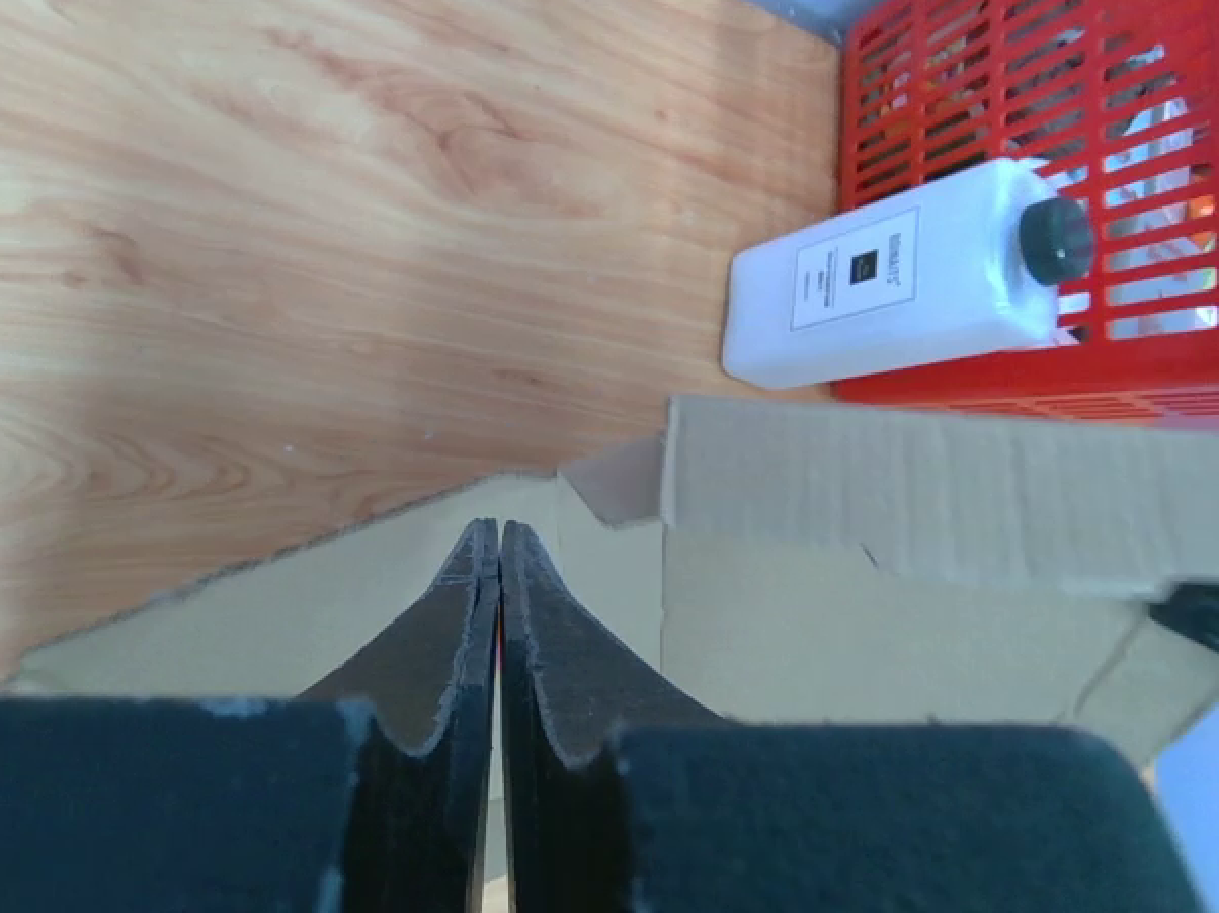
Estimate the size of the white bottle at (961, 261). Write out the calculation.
Real size ≈ 17.4 cm
Opposite edges: (729, 301), (1092, 240)
Size in pixels = √((1092 - 729)² + (301 - 240)²) = 368 px
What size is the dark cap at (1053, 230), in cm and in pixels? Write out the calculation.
Real size ≈ 3.4 cm
Opposite edges: (1045, 199), (1067, 279)
Size in pixels = √((1067 - 1045)² + (279 - 199)²) = 83 px
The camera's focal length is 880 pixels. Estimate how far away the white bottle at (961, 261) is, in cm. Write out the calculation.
Depth = focal length · real size / size in pixels = 880 · 17.4 / 368 = 41.6 cm
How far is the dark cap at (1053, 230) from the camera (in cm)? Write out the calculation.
Depth = focal length · real size / size in pixels = 880 · 3.4 / 83 = 36.0 cm
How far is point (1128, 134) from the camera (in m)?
0.411
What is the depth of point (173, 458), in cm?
33.7
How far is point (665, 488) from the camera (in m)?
0.180
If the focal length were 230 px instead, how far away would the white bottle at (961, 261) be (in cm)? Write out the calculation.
Depth = focal length · real size / size in pixels = 230 · 17.4 / 368 = 10.9 cm
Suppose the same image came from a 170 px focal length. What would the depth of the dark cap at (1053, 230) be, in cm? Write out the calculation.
Depth = focal length · real size / size in pixels = 170 · 3.4 / 83 = 7.0 cm
